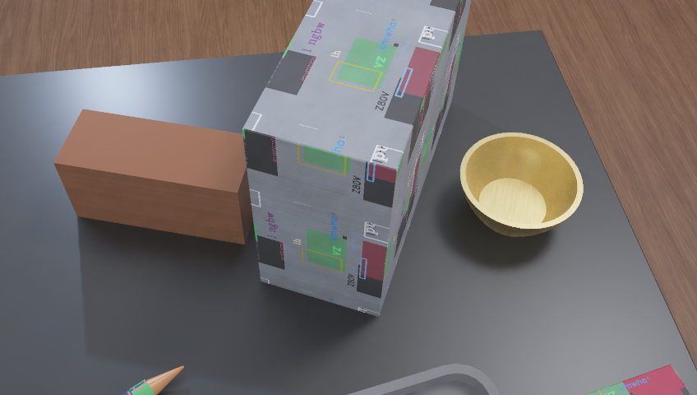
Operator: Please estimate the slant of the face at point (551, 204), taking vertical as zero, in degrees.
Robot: about 31 degrees
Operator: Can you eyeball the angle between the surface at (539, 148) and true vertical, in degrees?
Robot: about 17 degrees
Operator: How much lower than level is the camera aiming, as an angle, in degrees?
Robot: about 53 degrees
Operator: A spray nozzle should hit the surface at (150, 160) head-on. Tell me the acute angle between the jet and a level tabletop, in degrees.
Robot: about 90 degrees
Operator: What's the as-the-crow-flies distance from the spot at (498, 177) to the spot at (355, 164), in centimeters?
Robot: about 26.4 cm
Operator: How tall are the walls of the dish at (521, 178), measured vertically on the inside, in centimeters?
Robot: about 3.8 cm
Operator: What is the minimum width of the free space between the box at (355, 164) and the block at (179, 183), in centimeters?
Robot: about 2.7 cm
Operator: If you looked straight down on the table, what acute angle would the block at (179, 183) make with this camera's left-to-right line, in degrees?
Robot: about 10 degrees
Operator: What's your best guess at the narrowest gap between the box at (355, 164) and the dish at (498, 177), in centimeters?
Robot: about 3.0 cm
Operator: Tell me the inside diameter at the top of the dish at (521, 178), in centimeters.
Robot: about 9.7 cm
